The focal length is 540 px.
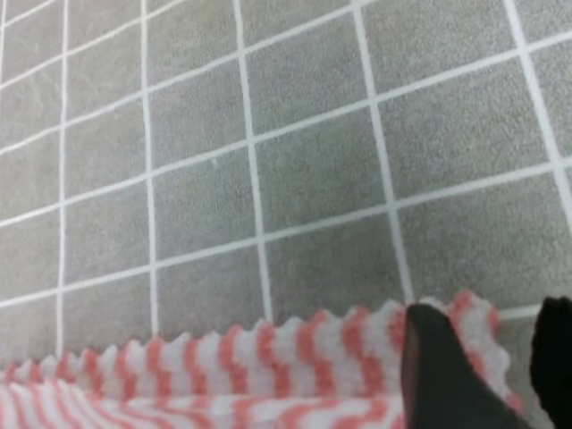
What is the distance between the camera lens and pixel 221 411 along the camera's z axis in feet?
0.569

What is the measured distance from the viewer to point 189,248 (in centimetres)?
20.1

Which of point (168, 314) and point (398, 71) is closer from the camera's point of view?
point (398, 71)

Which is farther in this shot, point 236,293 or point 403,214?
point 236,293

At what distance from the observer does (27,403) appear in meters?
0.211

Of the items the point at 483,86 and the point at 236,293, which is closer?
the point at 483,86

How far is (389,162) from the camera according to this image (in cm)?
17.2

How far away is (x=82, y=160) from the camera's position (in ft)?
0.778

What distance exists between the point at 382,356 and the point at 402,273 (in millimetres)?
25

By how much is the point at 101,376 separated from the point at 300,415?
0.084m

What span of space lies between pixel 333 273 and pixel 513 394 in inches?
2.38

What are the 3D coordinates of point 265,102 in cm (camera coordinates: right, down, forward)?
(-0.4, -4.6, 19.7)

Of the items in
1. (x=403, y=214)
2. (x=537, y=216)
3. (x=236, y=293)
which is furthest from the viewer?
(x=236, y=293)

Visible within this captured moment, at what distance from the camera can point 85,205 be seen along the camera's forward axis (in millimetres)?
230

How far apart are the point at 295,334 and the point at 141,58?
0.138 m

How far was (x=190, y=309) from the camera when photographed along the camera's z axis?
0.194 meters

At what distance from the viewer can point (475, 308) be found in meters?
0.148

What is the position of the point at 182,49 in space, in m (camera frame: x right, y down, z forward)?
(-0.038, -0.073, 0.222)

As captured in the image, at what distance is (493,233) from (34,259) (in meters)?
0.185

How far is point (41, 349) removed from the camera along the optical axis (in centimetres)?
22.1

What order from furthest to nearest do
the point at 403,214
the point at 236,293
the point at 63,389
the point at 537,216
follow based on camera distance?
the point at 63,389 > the point at 236,293 > the point at 403,214 > the point at 537,216

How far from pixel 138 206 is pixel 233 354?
7.5 centimetres

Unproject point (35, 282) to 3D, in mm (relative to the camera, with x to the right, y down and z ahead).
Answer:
(-102, 22, 232)
